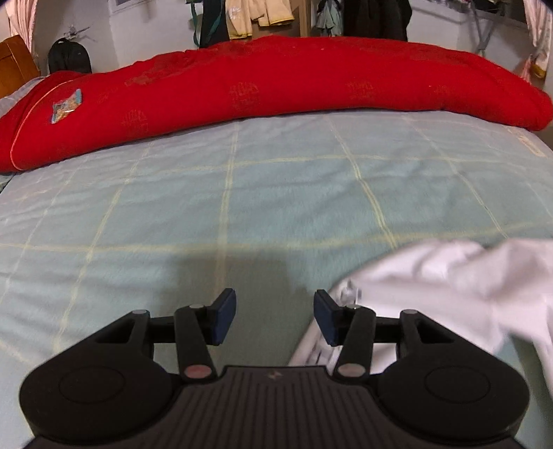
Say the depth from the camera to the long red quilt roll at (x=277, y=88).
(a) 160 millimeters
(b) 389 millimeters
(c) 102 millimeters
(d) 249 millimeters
b
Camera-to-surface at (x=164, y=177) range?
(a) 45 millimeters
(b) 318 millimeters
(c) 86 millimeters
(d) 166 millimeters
b
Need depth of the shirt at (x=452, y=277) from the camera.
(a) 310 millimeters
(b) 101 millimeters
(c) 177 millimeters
c
